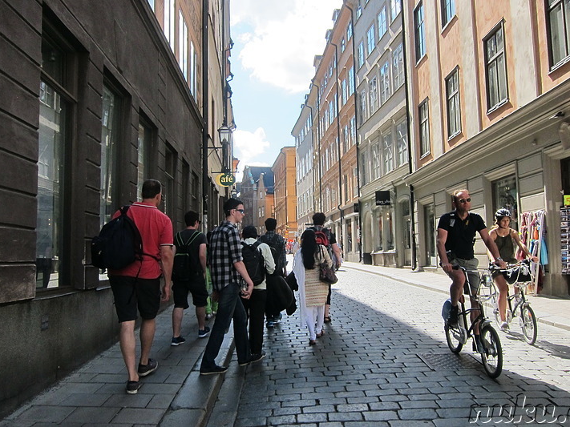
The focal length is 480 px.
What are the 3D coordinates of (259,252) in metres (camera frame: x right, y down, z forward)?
(-0.29, 0.45, 5.56)

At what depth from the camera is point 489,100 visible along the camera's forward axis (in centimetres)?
1415

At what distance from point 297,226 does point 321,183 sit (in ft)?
78.0

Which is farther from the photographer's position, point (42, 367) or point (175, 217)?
point (175, 217)

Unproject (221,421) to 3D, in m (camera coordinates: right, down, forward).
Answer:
(-0.50, 1.65, 3.85)

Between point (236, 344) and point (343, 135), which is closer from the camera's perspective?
point (236, 344)

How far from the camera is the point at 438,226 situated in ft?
18.4

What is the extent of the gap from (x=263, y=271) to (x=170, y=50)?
6.70 m

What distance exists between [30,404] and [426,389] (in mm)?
3373

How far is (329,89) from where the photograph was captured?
40.9 metres

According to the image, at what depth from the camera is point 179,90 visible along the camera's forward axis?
1217 cm

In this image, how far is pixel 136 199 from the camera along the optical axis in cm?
791

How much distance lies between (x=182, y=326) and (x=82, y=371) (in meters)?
2.87

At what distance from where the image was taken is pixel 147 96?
28.8ft

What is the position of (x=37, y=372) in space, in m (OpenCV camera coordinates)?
(-2.13, 1.36, 4.19)

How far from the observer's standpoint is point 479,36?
14.5 m

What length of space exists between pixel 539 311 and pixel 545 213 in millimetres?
3061

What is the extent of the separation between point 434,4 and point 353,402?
17698mm

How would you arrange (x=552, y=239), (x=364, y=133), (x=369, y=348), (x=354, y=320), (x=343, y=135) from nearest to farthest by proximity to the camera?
(x=369, y=348) → (x=354, y=320) → (x=552, y=239) → (x=364, y=133) → (x=343, y=135)

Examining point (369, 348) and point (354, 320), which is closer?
point (369, 348)

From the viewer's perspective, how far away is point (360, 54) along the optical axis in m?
30.6

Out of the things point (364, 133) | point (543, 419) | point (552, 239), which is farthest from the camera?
point (364, 133)

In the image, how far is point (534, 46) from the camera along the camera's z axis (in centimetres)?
1136
